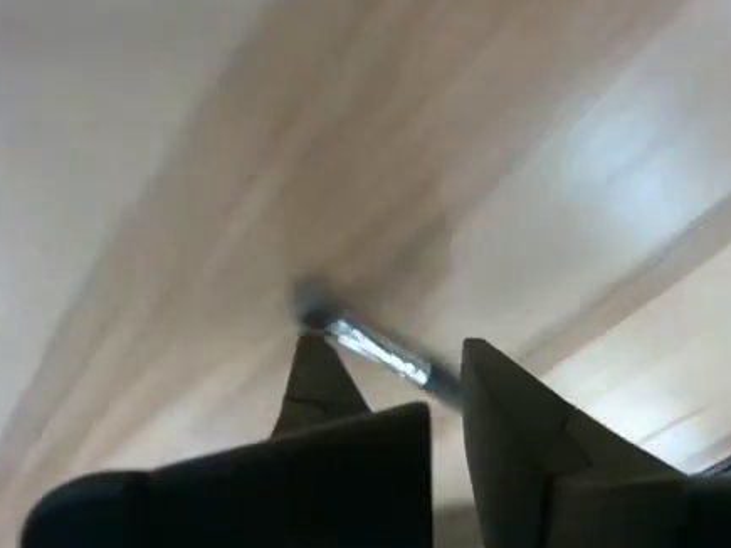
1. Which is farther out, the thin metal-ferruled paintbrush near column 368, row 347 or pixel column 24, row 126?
The thin metal-ferruled paintbrush near column 368, row 347
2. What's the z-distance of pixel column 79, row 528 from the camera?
About 4.1 cm
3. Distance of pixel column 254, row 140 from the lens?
About 7.5 cm
